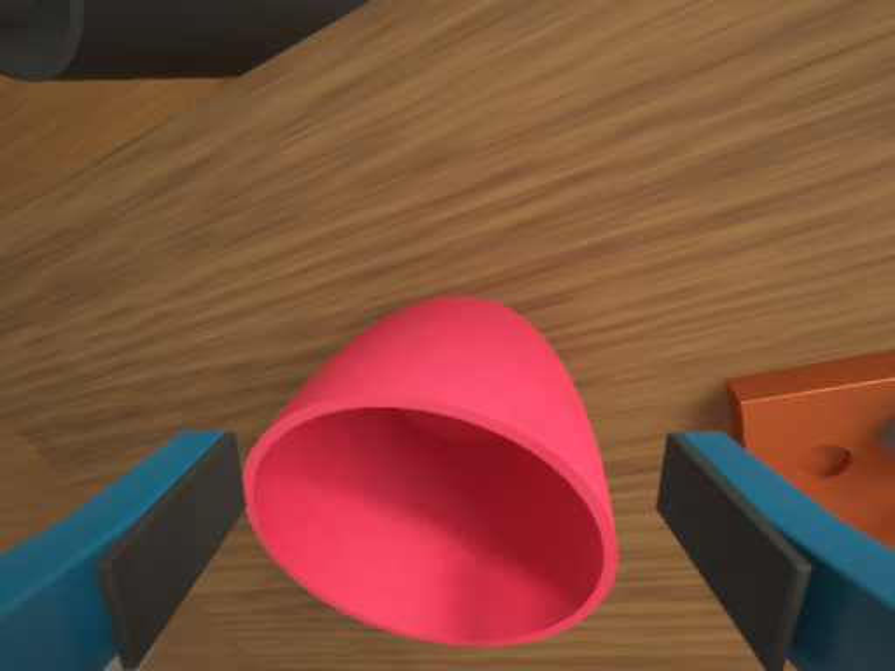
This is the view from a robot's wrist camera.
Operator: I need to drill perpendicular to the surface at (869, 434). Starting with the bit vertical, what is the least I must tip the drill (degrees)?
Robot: 0
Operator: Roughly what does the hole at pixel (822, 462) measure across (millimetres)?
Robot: 25
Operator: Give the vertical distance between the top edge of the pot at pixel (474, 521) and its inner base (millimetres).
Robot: 111
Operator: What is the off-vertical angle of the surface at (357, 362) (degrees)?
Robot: 3
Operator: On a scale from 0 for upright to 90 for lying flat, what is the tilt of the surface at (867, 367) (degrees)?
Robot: 0
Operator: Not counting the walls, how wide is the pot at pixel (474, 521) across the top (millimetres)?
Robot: 137
